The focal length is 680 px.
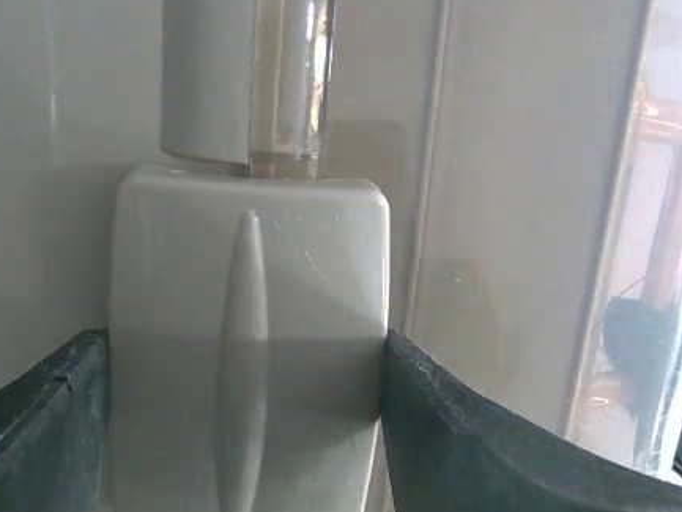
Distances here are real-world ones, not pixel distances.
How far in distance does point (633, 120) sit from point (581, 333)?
0.158 ft

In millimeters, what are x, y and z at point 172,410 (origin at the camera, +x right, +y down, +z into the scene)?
(-34, 31, 133)

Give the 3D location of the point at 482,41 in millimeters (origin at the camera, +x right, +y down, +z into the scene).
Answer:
(29, -44, 145)

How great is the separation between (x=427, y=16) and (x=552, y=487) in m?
0.10

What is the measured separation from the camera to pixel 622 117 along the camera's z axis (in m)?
0.15

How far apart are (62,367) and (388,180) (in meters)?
0.08

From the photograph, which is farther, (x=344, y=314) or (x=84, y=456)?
(x=344, y=314)

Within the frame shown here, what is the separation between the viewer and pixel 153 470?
13.5 centimetres

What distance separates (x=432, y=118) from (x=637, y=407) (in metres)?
0.09

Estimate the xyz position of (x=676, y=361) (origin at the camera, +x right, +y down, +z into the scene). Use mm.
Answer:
(78, 25, 170)

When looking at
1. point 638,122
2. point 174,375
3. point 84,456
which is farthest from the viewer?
point 638,122

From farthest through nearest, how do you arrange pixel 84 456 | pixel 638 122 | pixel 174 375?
1. pixel 638 122
2. pixel 174 375
3. pixel 84 456

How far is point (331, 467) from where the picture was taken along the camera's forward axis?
0.456 ft

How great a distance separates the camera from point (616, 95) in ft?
0.49

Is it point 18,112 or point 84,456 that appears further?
point 18,112

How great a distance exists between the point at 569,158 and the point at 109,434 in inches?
4.43

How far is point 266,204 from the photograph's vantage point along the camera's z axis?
0.13 meters

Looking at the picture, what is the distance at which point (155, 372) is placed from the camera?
131 millimetres

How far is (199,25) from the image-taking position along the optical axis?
0.402 ft

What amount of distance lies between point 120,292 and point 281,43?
0.183 ft

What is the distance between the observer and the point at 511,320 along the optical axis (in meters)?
0.16

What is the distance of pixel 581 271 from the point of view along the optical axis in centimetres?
16.0

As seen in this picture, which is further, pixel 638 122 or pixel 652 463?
pixel 652 463
